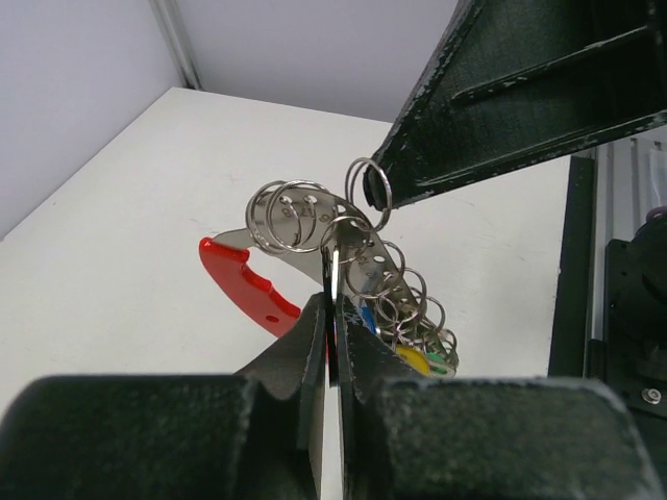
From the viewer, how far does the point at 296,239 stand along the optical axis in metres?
0.150

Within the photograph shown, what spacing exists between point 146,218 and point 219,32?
14.40 inches

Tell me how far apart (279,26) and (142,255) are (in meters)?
0.417

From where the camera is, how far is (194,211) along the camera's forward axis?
1.806ft

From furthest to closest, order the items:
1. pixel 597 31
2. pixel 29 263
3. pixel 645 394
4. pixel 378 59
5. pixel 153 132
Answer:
pixel 153 132 → pixel 378 59 → pixel 29 263 → pixel 645 394 → pixel 597 31

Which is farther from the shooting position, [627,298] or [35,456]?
[627,298]

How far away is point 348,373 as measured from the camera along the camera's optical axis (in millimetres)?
79

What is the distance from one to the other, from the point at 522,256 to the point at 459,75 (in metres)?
0.404

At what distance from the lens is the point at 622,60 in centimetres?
10.5

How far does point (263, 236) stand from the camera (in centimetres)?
15.1

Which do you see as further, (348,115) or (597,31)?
(348,115)

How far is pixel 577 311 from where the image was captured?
1.388 feet

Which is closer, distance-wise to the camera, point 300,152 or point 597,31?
point 597,31

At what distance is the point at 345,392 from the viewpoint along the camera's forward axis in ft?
0.226

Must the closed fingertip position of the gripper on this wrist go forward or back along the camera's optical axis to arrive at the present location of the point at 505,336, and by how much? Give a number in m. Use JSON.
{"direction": "forward", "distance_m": 0.264}

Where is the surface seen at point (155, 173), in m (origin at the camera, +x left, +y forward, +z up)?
(0.267, 0.605, 0.123)

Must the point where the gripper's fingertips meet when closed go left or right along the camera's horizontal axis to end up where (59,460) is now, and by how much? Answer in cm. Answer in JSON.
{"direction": "left", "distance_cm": 1.9}

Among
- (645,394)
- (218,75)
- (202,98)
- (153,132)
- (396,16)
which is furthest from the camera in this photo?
(218,75)

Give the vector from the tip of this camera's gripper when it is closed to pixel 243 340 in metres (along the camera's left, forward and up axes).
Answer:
(0.096, 0.282, -0.071)

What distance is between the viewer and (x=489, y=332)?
1.367 feet

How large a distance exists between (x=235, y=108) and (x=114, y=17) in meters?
0.216

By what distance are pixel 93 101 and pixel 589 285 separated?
28.56 inches

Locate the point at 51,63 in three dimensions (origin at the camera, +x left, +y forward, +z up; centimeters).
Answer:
(38.8, 55.2, 26.4)

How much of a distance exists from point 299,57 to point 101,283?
462mm

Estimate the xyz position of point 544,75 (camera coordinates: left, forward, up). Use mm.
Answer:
(-56, 109, 49)

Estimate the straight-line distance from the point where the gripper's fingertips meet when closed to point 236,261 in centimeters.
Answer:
4.4

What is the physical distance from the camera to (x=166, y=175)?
1.968 ft
